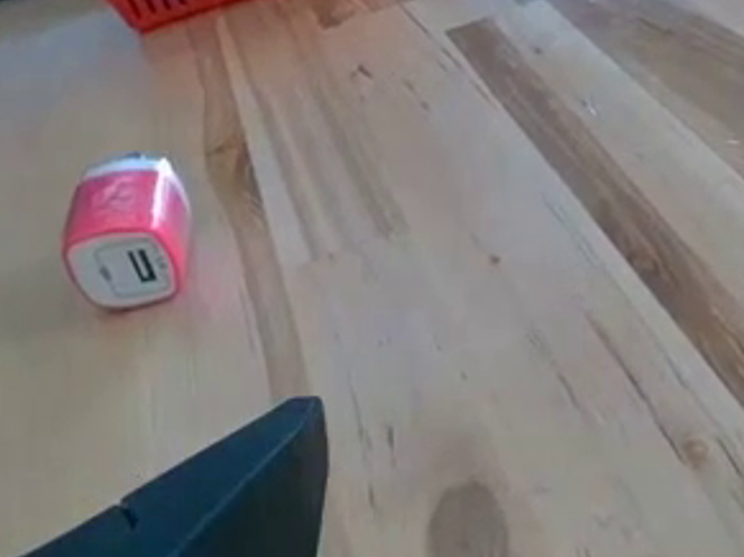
Quick check: width of the pink cube charger? Tell me briefly. Close to 0.032 m.
How long is the pink cube charger from one end to the other? Tell me briefly. Roughly 0.046 m.
camera to the pink cube charger distance pls
Tell me briefly. About 0.226 m from the camera.
